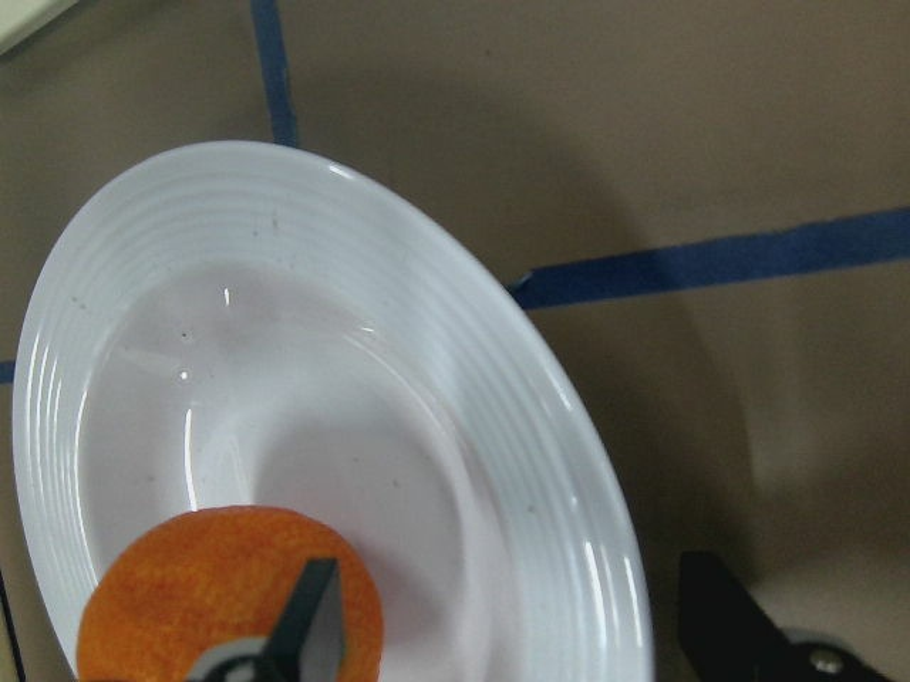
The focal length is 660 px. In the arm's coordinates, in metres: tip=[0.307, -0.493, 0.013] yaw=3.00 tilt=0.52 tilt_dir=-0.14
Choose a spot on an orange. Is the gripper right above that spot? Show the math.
Orange: at (206, 581)
Spot straight below the gripper: (508, 583)
Error right in the image ≈ -0.057 m
Error up in the image ≈ 0.005 m
Image right, in the arm's axes = (cos(yaw), sin(yaw)) = (cos(3.00), sin(3.00)) = (-0.990, 0.141)
Image up, in the arm's axes = (-sin(yaw), cos(yaw)) = (-0.141, -0.990)
Move = error right × image right + error up × image up = -0.057 × (-0.990, 0.141) + 0.005 × (-0.141, -0.990) = (0.056, -0.013) m
Target = tip + move = (0.307, -0.493) + (0.056, -0.013) = (0.363, -0.506) m
Length of the move = √(0.056² + (-0.013)²) = 0.057 m
Lined up (within 0.02 m)? 0.057 ≥ 0.02, so no
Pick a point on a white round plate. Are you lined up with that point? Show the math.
White round plate: at (253, 327)
Spot straight below the gripper: (508, 583)
Error right in the image ≈ -0.075 m
Error up in the image ≈ 0.061 m
Image right, in the arm's axes = (cos(yaw), sin(yaw)) = (cos(3.00), sin(3.00)) = (-0.990, 0.141)
Image up, in the arm's axes = (-sin(yaw), cos(yaw)) = (-0.141, -0.990)
Move = error right × image right + error up × image up = -0.075 × (-0.990, 0.141) + 0.061 × (-0.141, -0.990) = (0.066, -0.071) m
Target = tip + move = (0.307, -0.493) + (0.066, -0.071) = (0.373, -0.564) m
Length of the move = √(0.066² + (-0.071)²) = 0.097 m
Lined up (within 0.02 m)? 0.097 ≥ 0.02, so no
